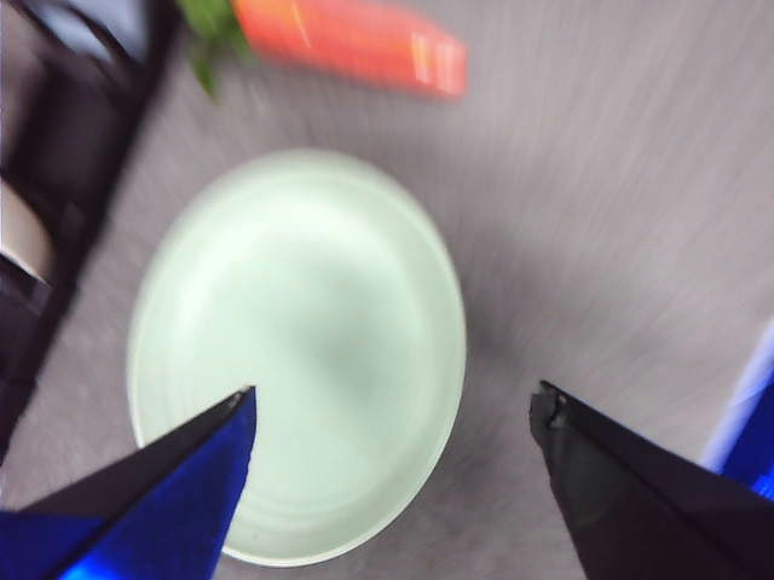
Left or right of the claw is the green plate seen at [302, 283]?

left

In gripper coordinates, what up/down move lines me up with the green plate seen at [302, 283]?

down 29 millimeters

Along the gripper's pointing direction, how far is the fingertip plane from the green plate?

165 millimeters

